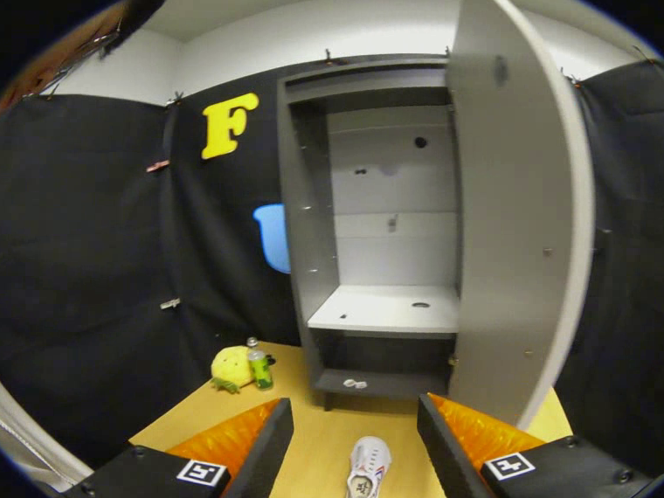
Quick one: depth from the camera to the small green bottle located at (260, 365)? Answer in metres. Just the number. 0.72
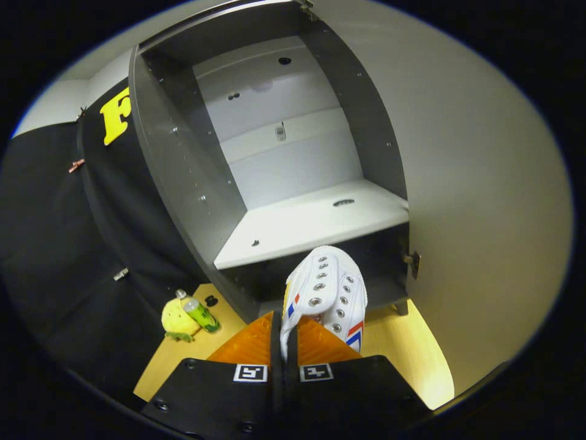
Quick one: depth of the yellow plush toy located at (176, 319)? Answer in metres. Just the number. 0.43
